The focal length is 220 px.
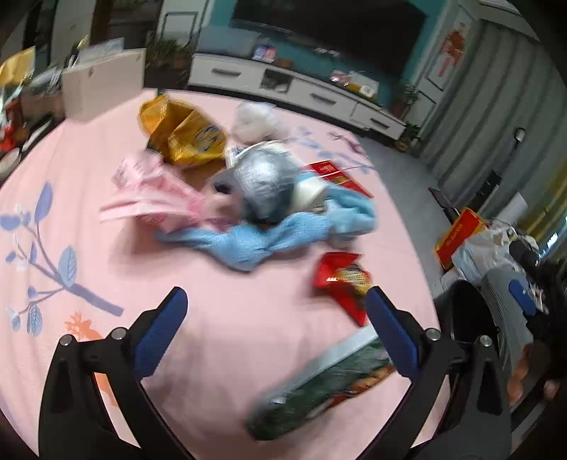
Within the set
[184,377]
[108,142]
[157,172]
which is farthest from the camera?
[108,142]

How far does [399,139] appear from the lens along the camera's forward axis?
197.1 cm

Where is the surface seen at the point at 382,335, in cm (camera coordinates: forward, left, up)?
(8.5, -5.1, -5.1)

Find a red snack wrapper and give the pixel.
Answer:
(346,280)

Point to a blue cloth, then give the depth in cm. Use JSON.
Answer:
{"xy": [280, 234], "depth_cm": 17.7}

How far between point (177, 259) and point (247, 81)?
174.9 cm

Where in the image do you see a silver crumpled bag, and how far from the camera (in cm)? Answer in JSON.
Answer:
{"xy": [266, 180], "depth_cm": 15.9}

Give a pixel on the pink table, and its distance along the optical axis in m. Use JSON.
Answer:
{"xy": [89, 219], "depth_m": 0.160}

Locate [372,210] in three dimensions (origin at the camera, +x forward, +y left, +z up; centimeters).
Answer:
(19.8, -9.5, 1.7)

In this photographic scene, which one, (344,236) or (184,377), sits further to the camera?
(344,236)

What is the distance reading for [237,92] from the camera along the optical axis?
152.8 centimetres

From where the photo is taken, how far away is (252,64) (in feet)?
4.369

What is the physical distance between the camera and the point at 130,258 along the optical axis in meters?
0.156

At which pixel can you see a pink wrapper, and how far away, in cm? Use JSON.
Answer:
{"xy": [160, 195], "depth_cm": 14.5}

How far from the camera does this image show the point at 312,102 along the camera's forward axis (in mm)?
1593

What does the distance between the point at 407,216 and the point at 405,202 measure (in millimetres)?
156

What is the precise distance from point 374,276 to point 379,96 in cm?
226.6

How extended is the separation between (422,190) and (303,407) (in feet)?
6.472

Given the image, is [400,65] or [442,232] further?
[400,65]

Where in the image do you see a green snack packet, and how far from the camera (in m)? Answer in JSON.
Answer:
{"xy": [319, 393], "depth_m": 0.119}

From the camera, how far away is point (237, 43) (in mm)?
1240

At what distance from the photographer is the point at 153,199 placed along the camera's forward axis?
13.8cm

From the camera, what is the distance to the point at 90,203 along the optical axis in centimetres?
17.2
